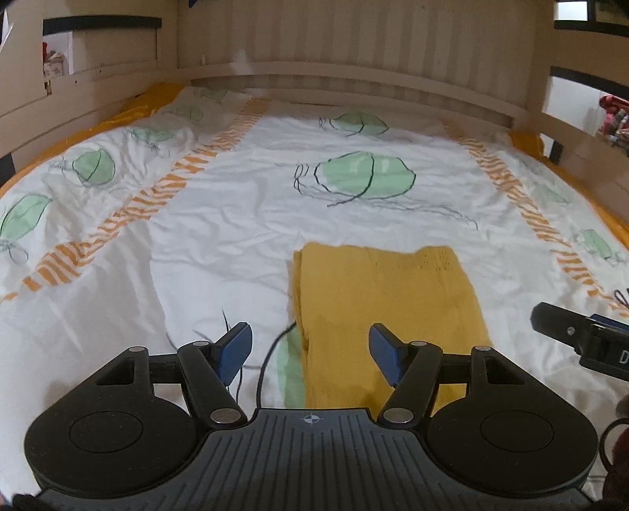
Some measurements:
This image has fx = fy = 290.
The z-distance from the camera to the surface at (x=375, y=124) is 40.4 inches.
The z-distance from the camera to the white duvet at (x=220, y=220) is 17.9 inches.
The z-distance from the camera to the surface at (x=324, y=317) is 11.0 inches.
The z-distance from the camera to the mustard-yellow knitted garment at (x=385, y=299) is 11.7 inches.
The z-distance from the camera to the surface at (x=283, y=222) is 18.4 inches.
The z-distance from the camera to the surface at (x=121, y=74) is 31.5 inches.
